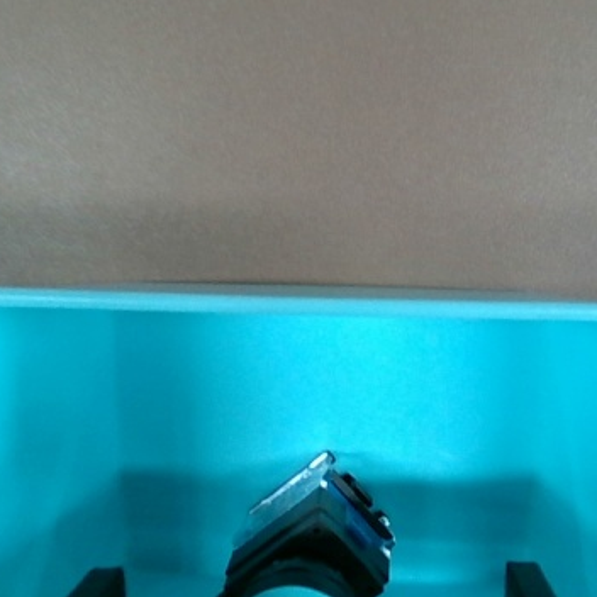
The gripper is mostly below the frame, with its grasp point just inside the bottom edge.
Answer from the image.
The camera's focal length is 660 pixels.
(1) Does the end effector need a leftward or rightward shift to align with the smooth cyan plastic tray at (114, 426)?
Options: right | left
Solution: left
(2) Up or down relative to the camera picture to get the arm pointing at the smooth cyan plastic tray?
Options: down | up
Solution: up
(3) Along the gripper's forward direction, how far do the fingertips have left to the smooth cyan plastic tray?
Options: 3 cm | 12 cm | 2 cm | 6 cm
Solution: 3 cm
